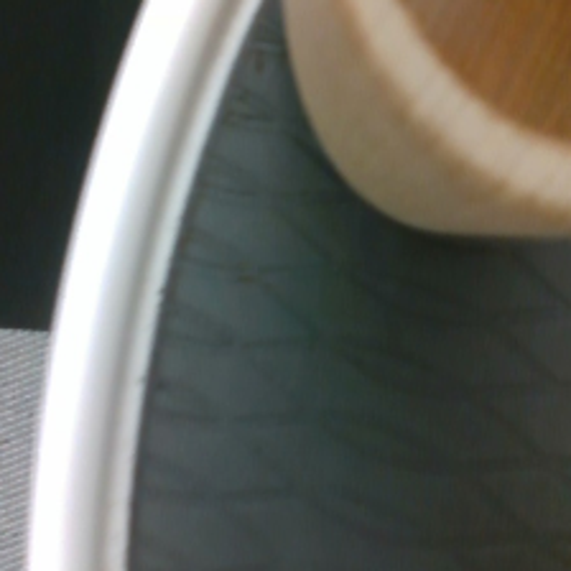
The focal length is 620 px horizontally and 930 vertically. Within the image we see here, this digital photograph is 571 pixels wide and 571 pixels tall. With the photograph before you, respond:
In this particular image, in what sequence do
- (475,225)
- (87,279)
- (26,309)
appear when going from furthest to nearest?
1. (26,309)
2. (87,279)
3. (475,225)

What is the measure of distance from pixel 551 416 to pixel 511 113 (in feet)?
0.139

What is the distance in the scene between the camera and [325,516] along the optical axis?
123mm

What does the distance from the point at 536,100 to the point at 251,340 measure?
0.194ft

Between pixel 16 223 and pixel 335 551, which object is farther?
pixel 16 223

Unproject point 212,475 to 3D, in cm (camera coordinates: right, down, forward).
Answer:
(-1.6, 2.5, 12.3)

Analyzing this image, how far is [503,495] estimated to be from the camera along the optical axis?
0.402ft

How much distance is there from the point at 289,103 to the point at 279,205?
0.044 feet

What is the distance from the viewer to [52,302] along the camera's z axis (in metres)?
0.305

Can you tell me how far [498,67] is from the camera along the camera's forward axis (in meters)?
0.107

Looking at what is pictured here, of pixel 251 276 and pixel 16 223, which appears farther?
pixel 16 223

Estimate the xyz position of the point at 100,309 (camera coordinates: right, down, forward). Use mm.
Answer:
(-35, 3, 114)

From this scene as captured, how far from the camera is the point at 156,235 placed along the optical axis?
12.0 cm

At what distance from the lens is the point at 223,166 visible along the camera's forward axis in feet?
0.404

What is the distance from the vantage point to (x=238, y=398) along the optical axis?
12.3cm

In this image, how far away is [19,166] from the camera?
1.009 ft

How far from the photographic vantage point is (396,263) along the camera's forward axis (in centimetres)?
12.3

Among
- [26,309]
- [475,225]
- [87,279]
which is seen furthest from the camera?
[26,309]

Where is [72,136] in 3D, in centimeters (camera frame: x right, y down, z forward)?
(-10.8, -4.9, 30.7)

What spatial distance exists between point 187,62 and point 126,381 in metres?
0.042

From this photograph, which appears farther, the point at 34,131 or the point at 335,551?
the point at 34,131

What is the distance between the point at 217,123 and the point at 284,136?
0.013 meters
